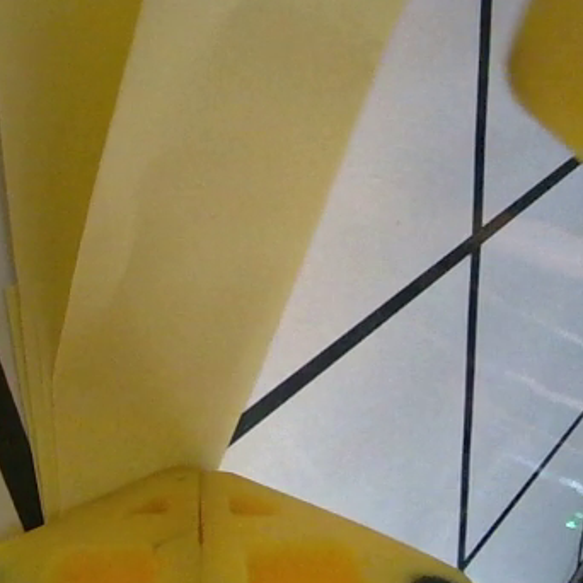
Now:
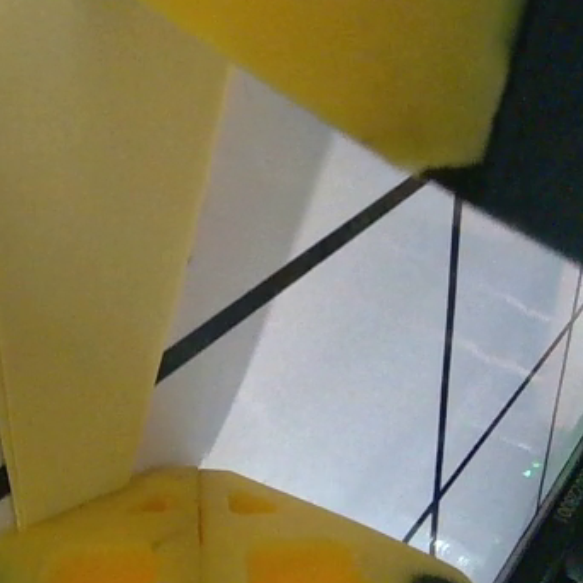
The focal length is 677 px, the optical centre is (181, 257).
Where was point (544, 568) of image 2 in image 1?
out of view
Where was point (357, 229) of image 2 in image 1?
[364, 332]
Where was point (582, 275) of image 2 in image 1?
out of view
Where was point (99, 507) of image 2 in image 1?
on the gripper
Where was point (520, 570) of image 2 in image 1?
out of view
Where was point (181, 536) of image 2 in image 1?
on the gripper
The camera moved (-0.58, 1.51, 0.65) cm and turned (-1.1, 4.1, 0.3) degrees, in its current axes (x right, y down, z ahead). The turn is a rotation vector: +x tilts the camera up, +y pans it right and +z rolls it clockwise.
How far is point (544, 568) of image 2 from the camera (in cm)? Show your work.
In image 1: out of view, so can't triangulate
Depth ≈ 28.8 cm
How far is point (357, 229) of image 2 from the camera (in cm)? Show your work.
In image 1: (364, 332)
Lens distortion: small
With the camera's turn undone = (364, 332) rotated by (1.1, -4.1, -0.3) degrees = (313, 317)
Parallax in y = 317 - 229 = 88 px
Pixels from centre = 317 - 257 = 60 px
Depth = (focal length · move down - pixels from centre · move ahead) / parallax = (677 · 1.51 - 60 · 0.65) / 88 = (1022.27 - 39) / 88 = 983.27 / 88 = 11.2 cm
